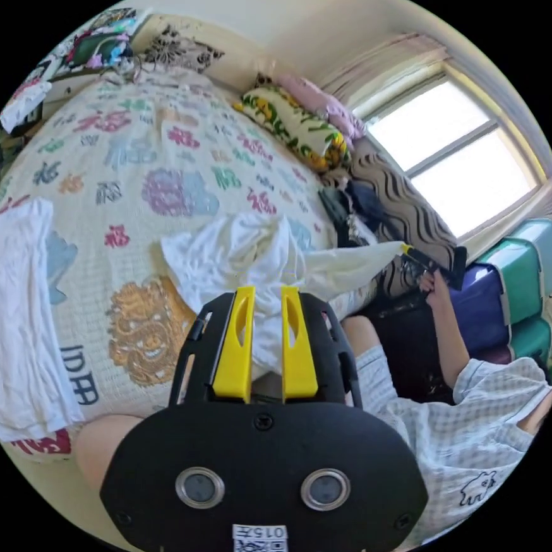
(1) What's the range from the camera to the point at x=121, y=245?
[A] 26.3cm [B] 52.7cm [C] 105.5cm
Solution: [A]
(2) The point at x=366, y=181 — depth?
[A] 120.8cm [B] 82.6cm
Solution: [A]
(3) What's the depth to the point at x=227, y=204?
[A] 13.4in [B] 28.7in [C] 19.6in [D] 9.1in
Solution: [C]
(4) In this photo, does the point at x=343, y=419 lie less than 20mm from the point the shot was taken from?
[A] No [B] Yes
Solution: [A]
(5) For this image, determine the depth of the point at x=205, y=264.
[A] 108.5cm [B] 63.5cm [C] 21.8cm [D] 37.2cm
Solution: [D]
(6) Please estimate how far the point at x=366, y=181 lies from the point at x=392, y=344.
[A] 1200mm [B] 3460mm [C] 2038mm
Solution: [A]
